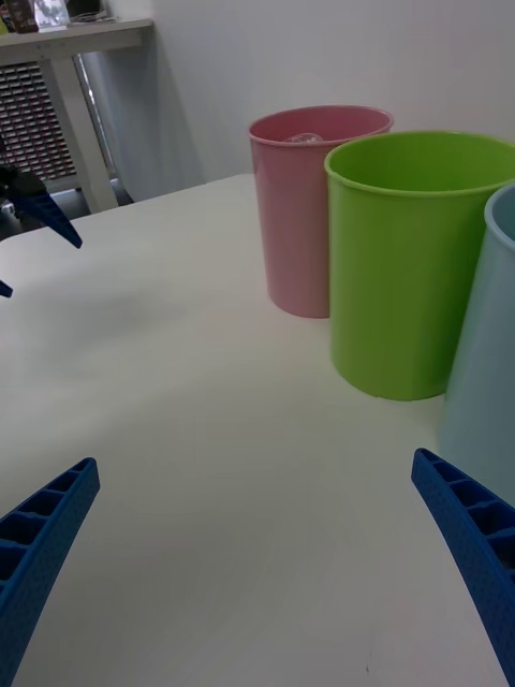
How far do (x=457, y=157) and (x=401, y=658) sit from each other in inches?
17.16

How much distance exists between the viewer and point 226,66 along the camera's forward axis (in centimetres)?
101.8

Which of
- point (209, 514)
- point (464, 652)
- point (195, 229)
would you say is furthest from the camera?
point (195, 229)

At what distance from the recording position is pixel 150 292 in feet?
2.150

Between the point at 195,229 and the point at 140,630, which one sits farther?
the point at 195,229

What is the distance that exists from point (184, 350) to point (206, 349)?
2.9 cm

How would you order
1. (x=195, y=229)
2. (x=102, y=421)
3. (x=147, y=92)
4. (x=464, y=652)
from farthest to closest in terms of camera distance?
(x=147, y=92) > (x=195, y=229) > (x=102, y=421) > (x=464, y=652)

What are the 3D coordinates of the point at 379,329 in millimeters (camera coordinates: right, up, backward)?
(119, 17, -398)

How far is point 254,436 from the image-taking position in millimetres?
425

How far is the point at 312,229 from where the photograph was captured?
49.2 centimetres

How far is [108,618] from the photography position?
311 mm

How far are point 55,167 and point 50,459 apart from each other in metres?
2.972

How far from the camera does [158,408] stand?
0.467m

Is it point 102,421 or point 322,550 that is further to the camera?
point 102,421

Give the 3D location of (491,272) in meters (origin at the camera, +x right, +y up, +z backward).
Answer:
(0.150, 0.047, -0.263)

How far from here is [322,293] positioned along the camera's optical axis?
541 mm

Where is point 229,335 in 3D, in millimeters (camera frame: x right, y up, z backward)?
(-31, 15, -553)

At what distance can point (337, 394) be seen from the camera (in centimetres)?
45.6

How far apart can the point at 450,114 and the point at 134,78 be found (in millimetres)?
1604

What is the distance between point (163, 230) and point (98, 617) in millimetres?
672

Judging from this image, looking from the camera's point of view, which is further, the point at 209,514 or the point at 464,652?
the point at 209,514

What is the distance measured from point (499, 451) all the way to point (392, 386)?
138 mm

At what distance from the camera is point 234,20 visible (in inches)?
36.05
